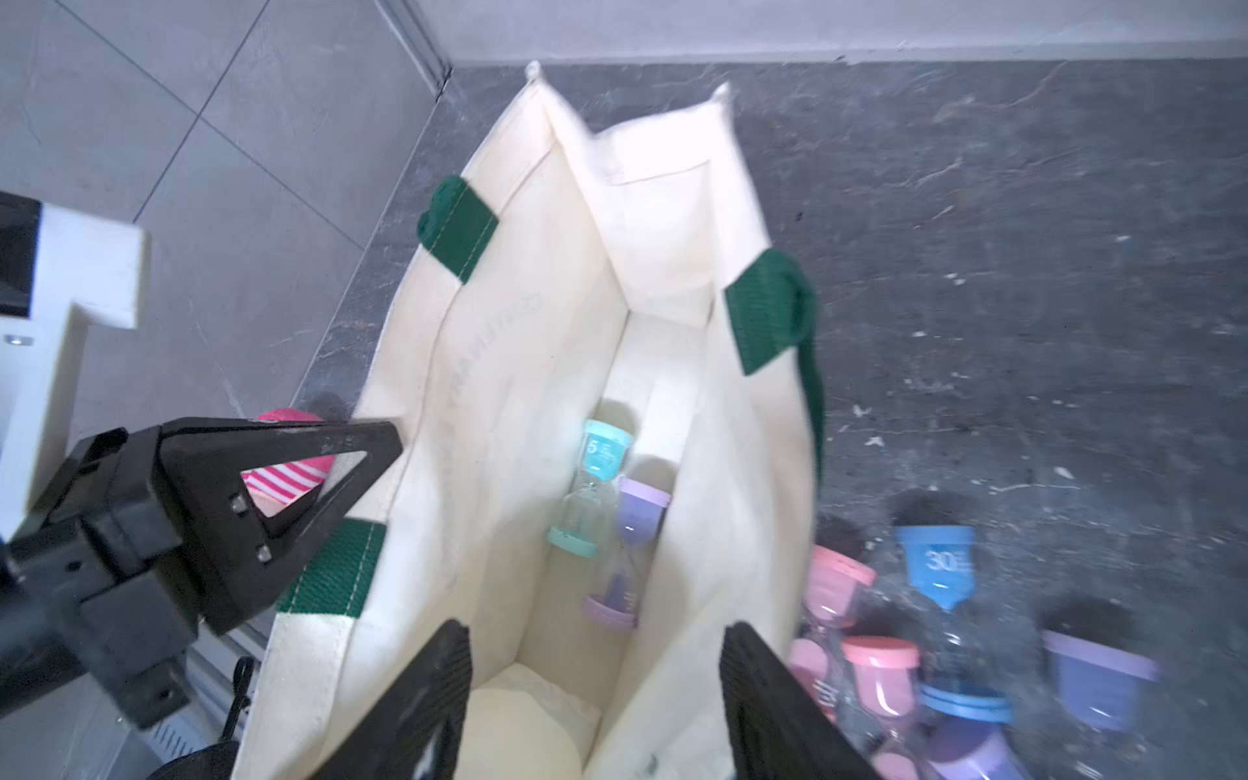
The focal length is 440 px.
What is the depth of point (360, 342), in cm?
53.5
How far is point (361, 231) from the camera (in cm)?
61.4
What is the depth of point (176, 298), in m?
0.464
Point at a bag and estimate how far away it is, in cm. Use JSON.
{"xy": [600, 294], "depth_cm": 34.2}
